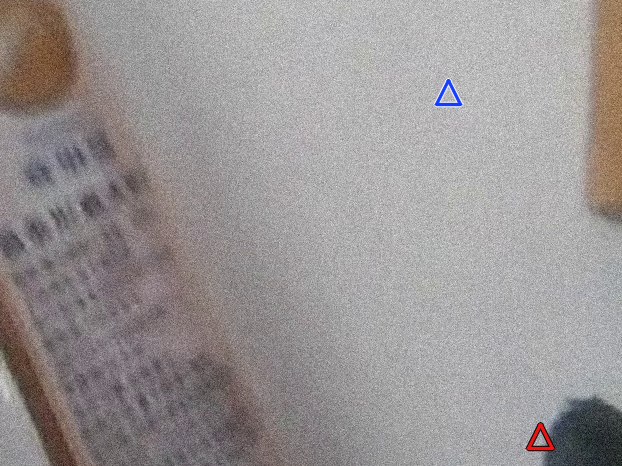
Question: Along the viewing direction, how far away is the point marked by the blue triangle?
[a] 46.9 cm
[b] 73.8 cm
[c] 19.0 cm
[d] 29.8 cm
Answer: d

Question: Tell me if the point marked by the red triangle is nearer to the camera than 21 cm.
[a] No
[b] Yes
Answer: a

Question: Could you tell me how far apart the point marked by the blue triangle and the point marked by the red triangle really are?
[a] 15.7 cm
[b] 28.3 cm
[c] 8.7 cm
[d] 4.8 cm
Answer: c

